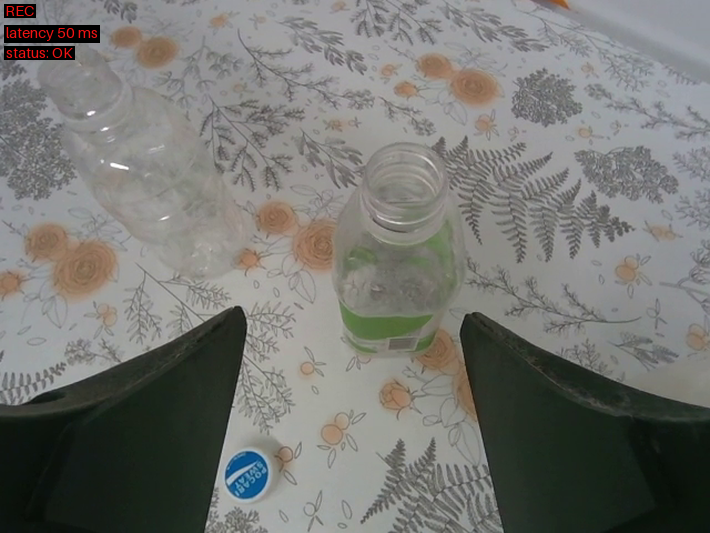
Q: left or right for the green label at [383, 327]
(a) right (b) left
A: (a) right
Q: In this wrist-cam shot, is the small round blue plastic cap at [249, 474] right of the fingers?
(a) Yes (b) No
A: (b) No
